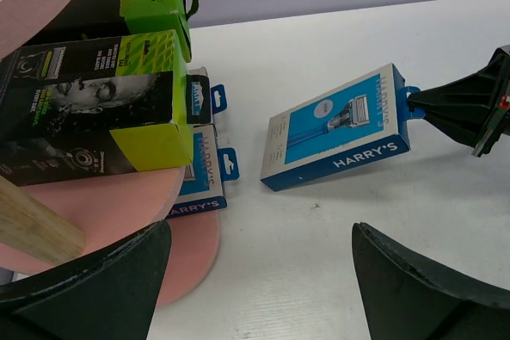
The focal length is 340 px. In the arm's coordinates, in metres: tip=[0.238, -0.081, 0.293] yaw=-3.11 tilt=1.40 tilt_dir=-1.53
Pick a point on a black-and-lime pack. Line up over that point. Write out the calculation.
Black-and-lime pack: pixel (92, 108)
Spot straight below the gripper: (276, 323)
Offset right in the image: about -0.123 m
Offset up in the image: about 0.103 m
Image right, in the arm's axes = (cos(yaw), sin(yaw)) = (cos(-3.11), sin(-3.11)) = (-1.000, -0.032)
Image up, in the arm's axes = (-sin(yaw), cos(yaw)) = (0.032, -1.000)
Move = offset right * image right + offset up * image up = -0.123 * (-1.000, -0.032) + 0.103 * (0.032, -1.000) = (0.126, -0.099) m
Goal = tip + move = (0.238, -0.081) + (0.126, -0.099) = (0.364, -0.180) m
Distance to move = sqrt(0.126^2 + (-0.099)^2) = 0.160 m
Already lined up (within 0.02 m)? 0.160 >= 0.02, so no
